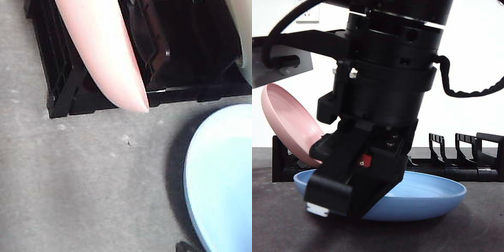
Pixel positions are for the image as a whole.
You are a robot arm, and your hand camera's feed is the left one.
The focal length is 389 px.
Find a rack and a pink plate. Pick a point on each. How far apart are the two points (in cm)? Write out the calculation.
Rack: at (180, 51), depth ~ 39.0 cm
Pink plate: at (94, 25), depth ~ 23.9 cm
Difference in the image plane ~ 9.7 cm
Depth difference = 39.0 - 23.9 = 15.1 cm
Total distance = sqrt(difference in the image plane**2 + depth difference**2) = sqrt(9.7**2 + 15.1**2) = 17.9 cm
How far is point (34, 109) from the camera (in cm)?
34.9
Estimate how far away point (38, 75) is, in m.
0.362
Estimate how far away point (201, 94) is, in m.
0.390
